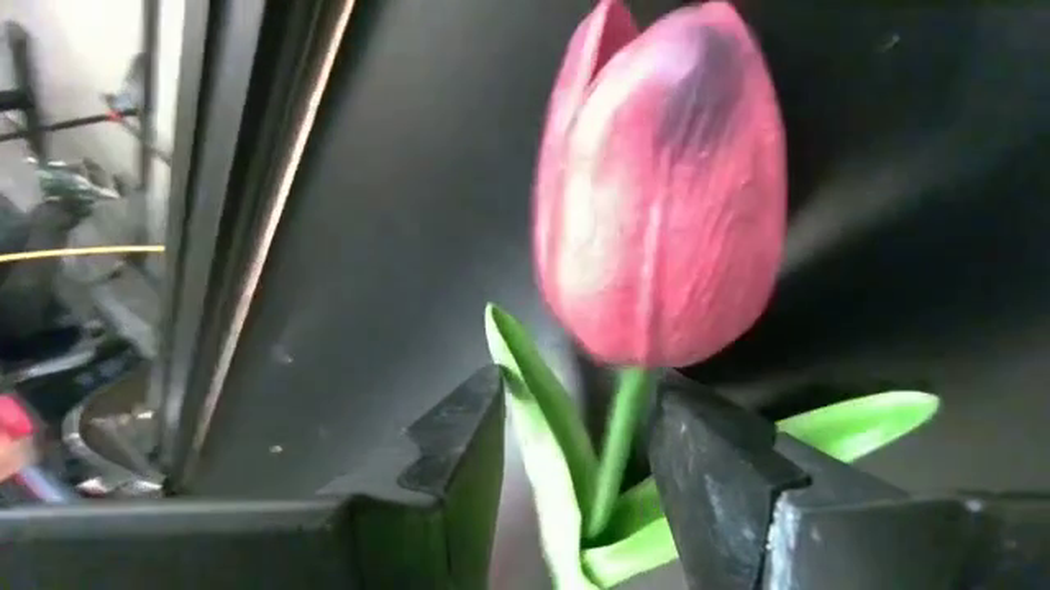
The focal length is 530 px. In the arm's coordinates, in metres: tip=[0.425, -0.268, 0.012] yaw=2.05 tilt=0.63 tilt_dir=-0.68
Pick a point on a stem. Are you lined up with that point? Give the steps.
Stem: at (616, 443)
Spot straight below the gripper: (586, 385)
Error right in the picture ≈ 0.010 m
Error up in the picture ≈ -0.007 m
Picture right, in the arm's axes = (cos(yaw), sin(yaw)) = (cos(2.05), sin(2.05)) = (-0.461, 0.887)
Picture up, in the arm's axes = (-sin(yaw), cos(yaw)) = (-0.887, -0.461)
Move = error right · picture right + error up · picture up = 0.010 · (-0.461, 0.887) + (-0.007) · (-0.887, -0.461) = (0.002, 0.012) m
Goal = tip + move = (0.425, -0.268) + (0.002, 0.012) = (0.427, -0.256) m
Distance to move = √(0.002² + 0.012²) = 0.012 m
Lined up (within 0.02 m)? 0.012 < 0.02, so yes
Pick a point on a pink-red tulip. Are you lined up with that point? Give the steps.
Pink-red tulip: at (666, 195)
Spot straight below the gripper: (586, 385)
Error right in the picture ≈ 0.016 m
Error up in the picture ≈ 0.052 m
Picture right, in the arm's axes = (cos(yaw), sin(yaw)) = (cos(2.05), sin(2.05)) = (-0.461, 0.887)
Picture up, in the arm's axes = (-sin(yaw), cos(yaw)) = (-0.887, -0.461)
Move = error right · picture right + error up · picture up = 0.016 · (-0.461, 0.887) + 0.052 · (-0.887, -0.461) = (-0.053, -0.010) m
Goal = tip + move = (0.425, -0.268) + (-0.053, -0.010) = (0.372, -0.278) m
Distance to move = √((-0.053)² + (-0.010)²) = 0.054 m
Lined up (within 0.02 m)? 0.054 ≥ 0.02, so no
